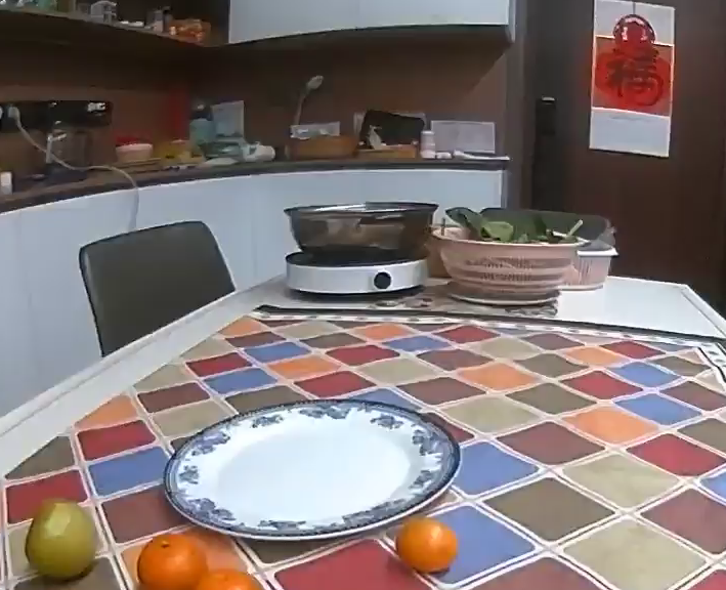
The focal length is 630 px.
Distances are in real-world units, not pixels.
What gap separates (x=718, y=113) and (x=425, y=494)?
8.094ft

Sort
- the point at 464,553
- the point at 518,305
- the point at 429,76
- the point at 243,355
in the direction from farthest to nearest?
the point at 429,76
the point at 518,305
the point at 243,355
the point at 464,553

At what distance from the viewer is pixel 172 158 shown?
7.193 feet

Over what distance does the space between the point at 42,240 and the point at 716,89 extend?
2.391 metres

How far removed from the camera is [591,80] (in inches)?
92.64

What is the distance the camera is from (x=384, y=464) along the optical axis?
449mm

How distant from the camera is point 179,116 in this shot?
2.494 metres

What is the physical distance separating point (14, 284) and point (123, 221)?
0.403m

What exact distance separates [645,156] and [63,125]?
6.887 feet

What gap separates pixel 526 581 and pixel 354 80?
2.325 metres

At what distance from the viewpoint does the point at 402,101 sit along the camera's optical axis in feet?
7.775

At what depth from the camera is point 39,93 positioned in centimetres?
170.4

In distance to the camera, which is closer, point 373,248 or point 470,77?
point 373,248

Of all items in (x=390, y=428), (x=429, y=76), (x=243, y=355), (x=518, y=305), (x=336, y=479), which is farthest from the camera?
(x=429, y=76)

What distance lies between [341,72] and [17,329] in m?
1.632

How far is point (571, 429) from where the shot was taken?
505 millimetres

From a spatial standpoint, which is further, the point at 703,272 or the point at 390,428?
the point at 703,272

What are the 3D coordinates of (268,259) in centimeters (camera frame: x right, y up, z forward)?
(-34.7, 13.9, 233.4)

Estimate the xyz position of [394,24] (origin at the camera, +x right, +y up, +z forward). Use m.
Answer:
(0.075, 0.949, 2.049)

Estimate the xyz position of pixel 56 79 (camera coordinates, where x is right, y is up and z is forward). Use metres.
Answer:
(-0.965, 0.739, 1.765)

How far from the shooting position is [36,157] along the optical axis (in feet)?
5.513

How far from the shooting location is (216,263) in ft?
4.258
